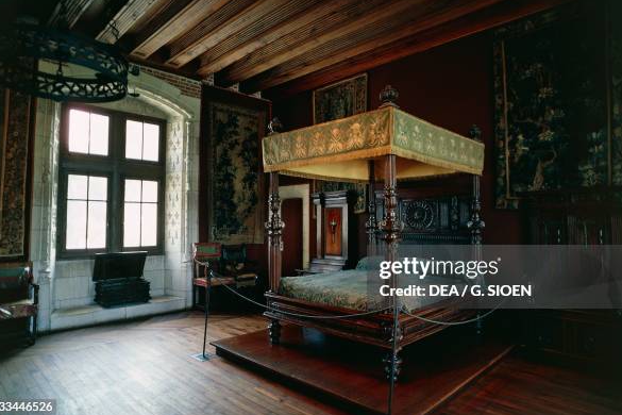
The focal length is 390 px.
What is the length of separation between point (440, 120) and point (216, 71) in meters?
3.84

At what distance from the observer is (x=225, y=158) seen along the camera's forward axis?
6.81 meters

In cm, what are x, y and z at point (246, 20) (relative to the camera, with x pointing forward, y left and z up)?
(476, 80, 231)

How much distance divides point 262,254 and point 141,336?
2.94m

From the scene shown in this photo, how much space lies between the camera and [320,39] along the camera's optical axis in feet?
17.2

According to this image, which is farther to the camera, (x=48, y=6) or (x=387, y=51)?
(x=387, y=51)

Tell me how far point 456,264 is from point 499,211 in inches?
32.4

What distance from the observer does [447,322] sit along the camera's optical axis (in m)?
3.49

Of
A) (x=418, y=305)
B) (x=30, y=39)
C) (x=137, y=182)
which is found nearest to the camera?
(x=30, y=39)

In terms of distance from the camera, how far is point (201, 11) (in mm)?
4484

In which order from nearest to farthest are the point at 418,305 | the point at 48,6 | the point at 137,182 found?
1. the point at 418,305
2. the point at 48,6
3. the point at 137,182

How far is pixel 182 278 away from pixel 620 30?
637 centimetres

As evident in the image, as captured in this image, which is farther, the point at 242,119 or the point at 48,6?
the point at 242,119

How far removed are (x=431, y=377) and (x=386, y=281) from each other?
2.94ft

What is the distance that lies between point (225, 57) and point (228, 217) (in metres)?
2.64

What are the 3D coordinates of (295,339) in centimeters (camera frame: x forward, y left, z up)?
(426, 18, -145)

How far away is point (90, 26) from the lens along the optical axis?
4.91 meters

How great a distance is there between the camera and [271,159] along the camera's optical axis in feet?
13.3

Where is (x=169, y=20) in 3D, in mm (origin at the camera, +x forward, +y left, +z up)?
(4672, 1720, 2270)

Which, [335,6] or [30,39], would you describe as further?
[335,6]

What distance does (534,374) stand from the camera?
356cm

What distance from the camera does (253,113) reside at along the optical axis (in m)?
7.28

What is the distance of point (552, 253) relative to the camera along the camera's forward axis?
4143 mm
